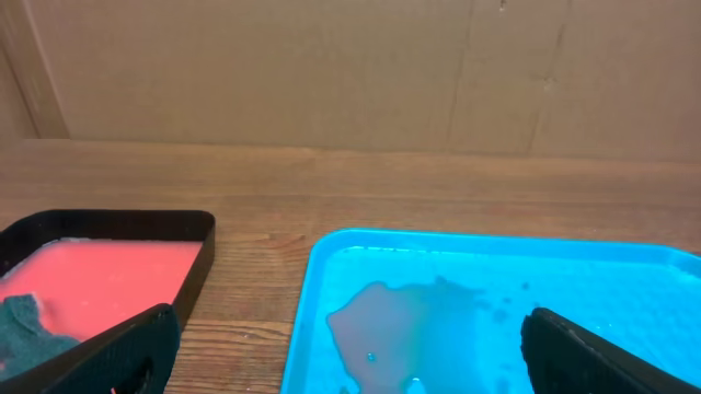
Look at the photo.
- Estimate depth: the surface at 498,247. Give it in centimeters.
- 37.7 cm
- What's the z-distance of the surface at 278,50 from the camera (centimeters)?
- 54.6 cm
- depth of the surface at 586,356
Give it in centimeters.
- 7.1 cm
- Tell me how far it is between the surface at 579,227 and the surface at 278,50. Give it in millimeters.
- 486 mm
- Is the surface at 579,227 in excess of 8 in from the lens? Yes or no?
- Yes
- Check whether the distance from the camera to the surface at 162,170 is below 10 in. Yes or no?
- No
